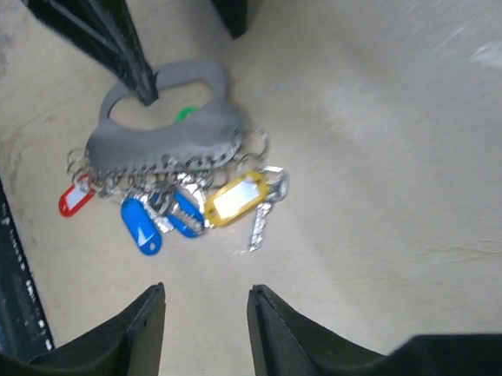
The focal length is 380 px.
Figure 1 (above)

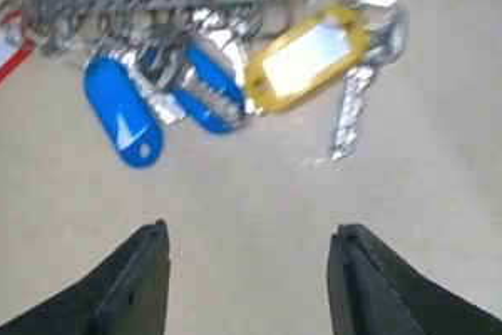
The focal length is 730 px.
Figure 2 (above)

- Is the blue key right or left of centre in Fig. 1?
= left
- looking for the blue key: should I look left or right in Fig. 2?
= left
